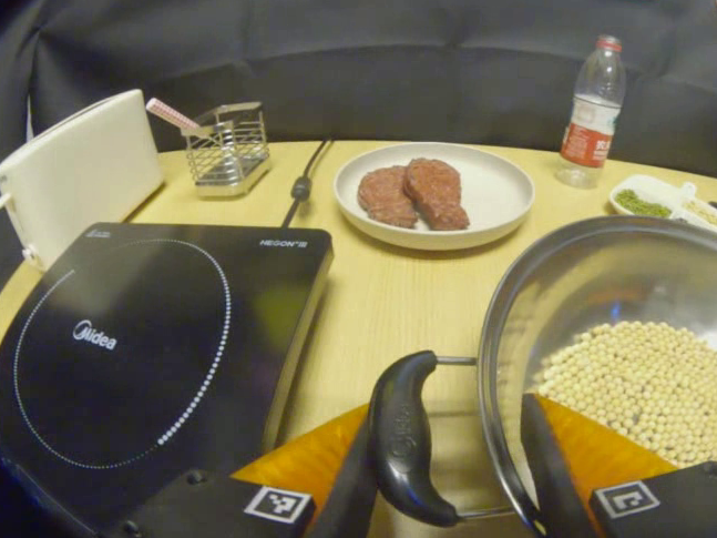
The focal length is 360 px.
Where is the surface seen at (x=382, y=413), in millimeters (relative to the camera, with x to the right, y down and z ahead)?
(6, 60, 121)

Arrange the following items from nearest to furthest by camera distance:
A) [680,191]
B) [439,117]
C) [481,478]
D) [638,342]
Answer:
[481,478] < [638,342] < [680,191] < [439,117]

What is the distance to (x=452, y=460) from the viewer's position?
17.1 centimetres

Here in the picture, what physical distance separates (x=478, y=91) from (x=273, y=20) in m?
0.339

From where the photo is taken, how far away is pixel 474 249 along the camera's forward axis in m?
0.306

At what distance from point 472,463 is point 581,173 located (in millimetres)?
384

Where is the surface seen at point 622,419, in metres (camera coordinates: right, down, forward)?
(0.152, 0.111, 0.153)

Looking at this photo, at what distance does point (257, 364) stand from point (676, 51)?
640mm

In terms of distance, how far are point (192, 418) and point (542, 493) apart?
15.6 centimetres

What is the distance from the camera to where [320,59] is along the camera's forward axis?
0.434 metres

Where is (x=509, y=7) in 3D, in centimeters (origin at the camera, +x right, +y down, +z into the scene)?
(17.8, -41.4, 32.7)

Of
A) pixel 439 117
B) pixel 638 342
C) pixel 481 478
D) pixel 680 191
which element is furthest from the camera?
pixel 439 117

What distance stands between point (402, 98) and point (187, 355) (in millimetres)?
469

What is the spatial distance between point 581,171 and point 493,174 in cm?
11.5

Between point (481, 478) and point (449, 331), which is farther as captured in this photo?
point (449, 331)

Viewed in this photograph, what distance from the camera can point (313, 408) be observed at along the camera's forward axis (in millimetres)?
205

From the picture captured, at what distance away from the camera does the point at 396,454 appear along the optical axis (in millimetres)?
105

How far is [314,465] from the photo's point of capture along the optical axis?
0.327 ft

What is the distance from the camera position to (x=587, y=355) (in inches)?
7.60

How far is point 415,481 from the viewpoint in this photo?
9.7 centimetres

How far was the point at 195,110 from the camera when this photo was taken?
0.512 m

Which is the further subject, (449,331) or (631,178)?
(631,178)

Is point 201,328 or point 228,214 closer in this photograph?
point 201,328
